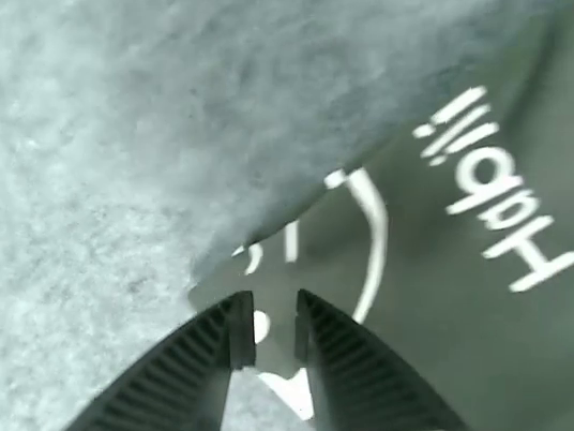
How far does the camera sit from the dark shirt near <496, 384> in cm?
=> 16.5 centimeters.
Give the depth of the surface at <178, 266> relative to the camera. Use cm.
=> 16.3 centimeters.
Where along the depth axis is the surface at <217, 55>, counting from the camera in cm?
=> 14.6 centimeters.
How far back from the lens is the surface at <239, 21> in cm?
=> 14.3 centimeters.
